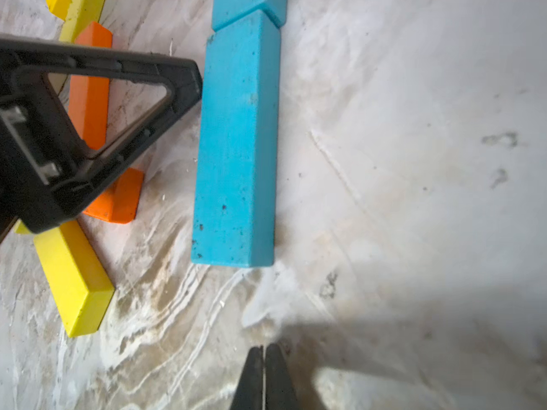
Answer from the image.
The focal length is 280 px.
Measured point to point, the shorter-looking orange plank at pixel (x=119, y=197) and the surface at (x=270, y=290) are 0.10 m apart.
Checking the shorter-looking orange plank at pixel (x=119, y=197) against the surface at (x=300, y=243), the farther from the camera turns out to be the shorter-looking orange plank at pixel (x=119, y=197).
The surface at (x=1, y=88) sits 0.09 m from the camera.
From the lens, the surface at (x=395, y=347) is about 0.08 m away.
